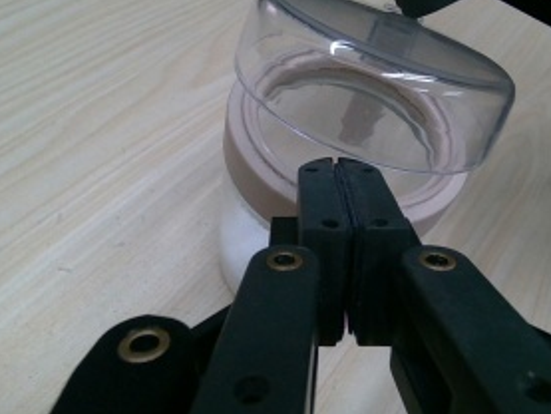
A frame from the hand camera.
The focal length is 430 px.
Please compare the surface at (98, 100) and the surface at (64, 200) and say which is nearer to the camera. The surface at (64, 200)
Less than 0.1 metres between the lens and the surface at (106, 48)? No
Depth to the surface at (199, 132), please. (Unit: metres) About 0.248 metres
What depth does the camera see the surface at (299, 269) at? (Unit: metres) About 0.074 metres
Roughly how far is the surface at (64, 200) from the surface at (98, 100) in the actual scene? (Unit: metres) About 0.069 metres
Does the surface at (430, 114) sit beyond the 0.2 metres mark from the camera? No
what depth is the surface at (313, 186) at
(Unit: metres) About 0.100 metres
